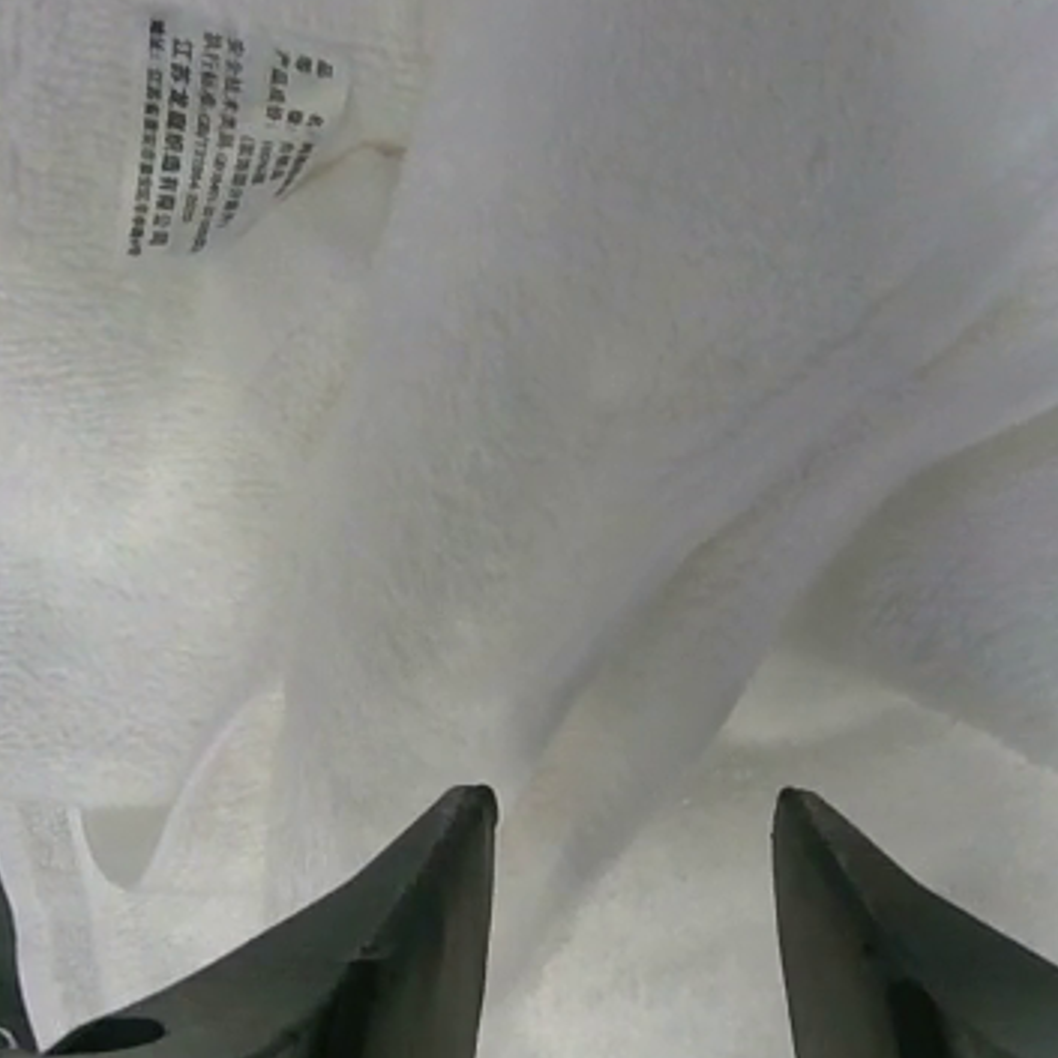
the printed label_width (cm):
2.0
depth at the cloth located at 756,370 (cm):
14.4
measured depth of the printed label (cm):
14.1
range the printed label located at 244,106 to the cloth located at 756,370 (cm):
7.0
